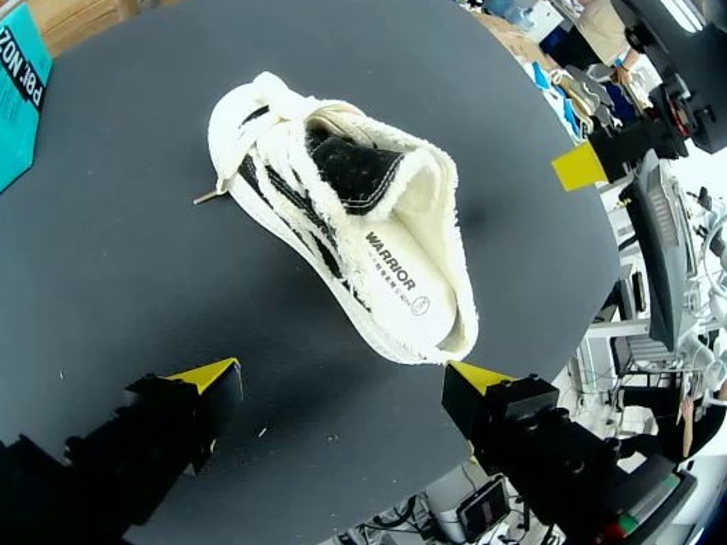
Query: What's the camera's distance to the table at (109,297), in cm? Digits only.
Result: 15.8
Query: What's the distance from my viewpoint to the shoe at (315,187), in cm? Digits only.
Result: 12.6
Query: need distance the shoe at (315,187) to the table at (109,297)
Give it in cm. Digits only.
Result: 18.3
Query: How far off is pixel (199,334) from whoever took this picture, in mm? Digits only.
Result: 179
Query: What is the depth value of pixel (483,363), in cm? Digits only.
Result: 24.8
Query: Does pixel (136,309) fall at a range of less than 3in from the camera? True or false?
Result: False
